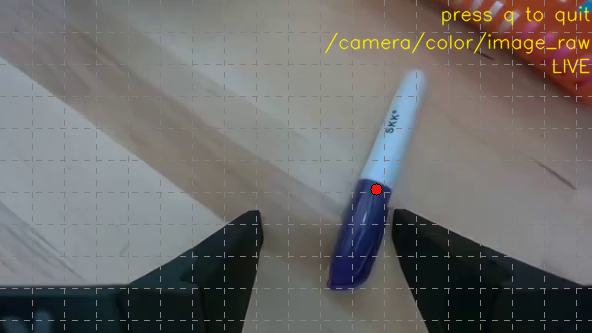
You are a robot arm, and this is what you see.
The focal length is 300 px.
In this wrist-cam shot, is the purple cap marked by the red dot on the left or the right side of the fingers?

Right

